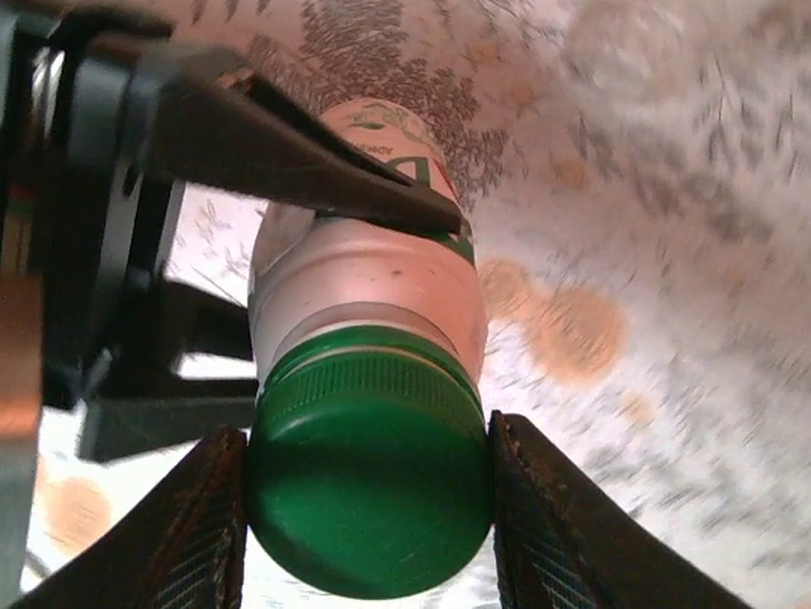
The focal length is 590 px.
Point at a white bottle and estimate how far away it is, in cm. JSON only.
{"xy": [370, 474], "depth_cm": 8.4}
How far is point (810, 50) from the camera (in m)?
0.28
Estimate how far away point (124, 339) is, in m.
0.15
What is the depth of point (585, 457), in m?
0.27
